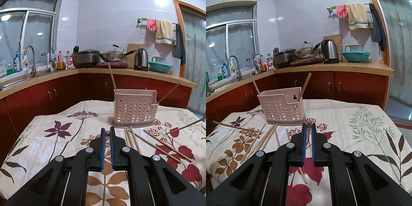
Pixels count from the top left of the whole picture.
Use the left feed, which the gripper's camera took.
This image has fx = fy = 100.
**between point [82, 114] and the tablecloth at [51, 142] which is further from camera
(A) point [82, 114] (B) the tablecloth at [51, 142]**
A

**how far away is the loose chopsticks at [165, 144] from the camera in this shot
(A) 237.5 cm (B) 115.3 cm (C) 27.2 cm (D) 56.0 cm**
C

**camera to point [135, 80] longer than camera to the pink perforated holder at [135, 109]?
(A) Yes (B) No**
A

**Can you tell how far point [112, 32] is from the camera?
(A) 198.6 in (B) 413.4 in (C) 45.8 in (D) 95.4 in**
C

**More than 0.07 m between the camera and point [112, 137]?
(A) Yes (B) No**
A

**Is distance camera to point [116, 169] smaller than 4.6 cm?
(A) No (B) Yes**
A

